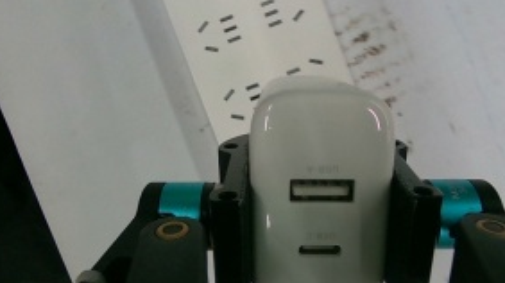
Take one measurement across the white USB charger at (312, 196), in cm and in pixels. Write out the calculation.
Real span ≈ 3.0 cm
Edge pixels: (253, 196), (387, 196)
Span in pixels = 387 - 253 = 134 px
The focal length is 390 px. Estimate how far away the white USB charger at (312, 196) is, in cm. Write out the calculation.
Distance = focal length * real span / span in pixels = 390 * 3.0 / 134 = 8.7 cm
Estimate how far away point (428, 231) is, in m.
0.079
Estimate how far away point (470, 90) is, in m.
0.255
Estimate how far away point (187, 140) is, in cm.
25.9
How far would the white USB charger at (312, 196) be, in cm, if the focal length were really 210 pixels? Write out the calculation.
Distance = focal length * real span / span in pixels = 210 * 3.0 / 134 = 4.7 cm
